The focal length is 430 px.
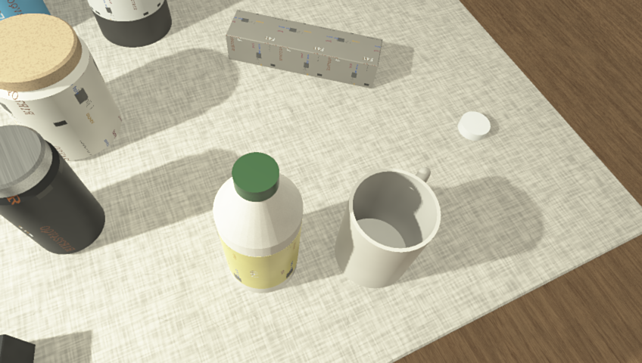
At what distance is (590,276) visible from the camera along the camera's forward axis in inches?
50.88

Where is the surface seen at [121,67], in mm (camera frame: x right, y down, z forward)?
(-240, -137, 517)

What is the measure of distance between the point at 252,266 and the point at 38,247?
0.221 metres

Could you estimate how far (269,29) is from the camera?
51.6 cm

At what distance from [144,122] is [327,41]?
23.2cm

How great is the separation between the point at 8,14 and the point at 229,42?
24.1 cm

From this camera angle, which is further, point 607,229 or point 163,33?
point 163,33

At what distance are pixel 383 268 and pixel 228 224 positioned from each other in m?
0.138

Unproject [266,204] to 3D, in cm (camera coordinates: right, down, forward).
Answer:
(-3.6, 1.5, 28.3)

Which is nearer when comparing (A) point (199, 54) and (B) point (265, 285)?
(B) point (265, 285)

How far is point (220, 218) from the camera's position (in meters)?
0.301

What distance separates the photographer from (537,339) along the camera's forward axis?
1.183 m

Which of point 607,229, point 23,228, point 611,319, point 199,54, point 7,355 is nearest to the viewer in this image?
point 7,355

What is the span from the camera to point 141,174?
0.448 m

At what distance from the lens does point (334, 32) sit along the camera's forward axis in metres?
0.522

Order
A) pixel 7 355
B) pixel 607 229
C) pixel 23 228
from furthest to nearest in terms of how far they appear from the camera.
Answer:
pixel 607 229 > pixel 23 228 > pixel 7 355

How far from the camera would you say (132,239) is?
1.352 ft

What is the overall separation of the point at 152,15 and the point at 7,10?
5.90 inches

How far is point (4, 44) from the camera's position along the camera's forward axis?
36.3cm

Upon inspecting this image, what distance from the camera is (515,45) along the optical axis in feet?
5.843

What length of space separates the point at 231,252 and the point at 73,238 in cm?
15.8

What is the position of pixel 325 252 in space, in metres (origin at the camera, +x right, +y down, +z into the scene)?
(0.005, 0.070, 0.423)

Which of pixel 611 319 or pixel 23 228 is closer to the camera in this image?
pixel 23 228
